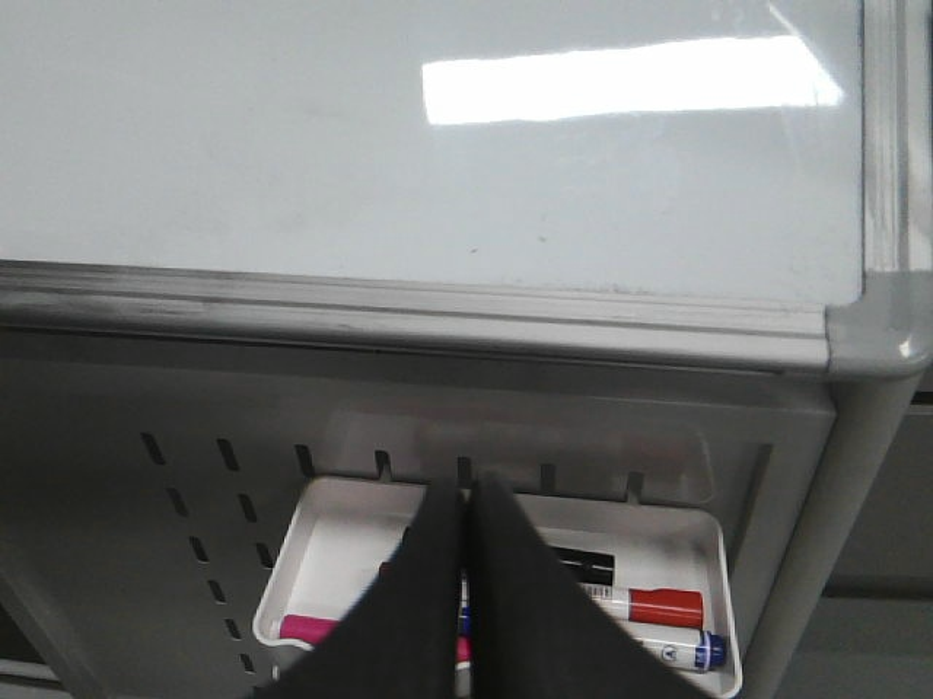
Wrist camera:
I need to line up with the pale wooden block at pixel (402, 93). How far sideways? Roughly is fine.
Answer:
There isn't a pale wooden block in this view.
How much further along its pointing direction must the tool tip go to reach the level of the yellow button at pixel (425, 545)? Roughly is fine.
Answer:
I'd need a view that shows the yellow button, and this one doesn't.
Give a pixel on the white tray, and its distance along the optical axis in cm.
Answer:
(713, 554), 33 cm
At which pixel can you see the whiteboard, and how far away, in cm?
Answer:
(290, 159), 24 cm
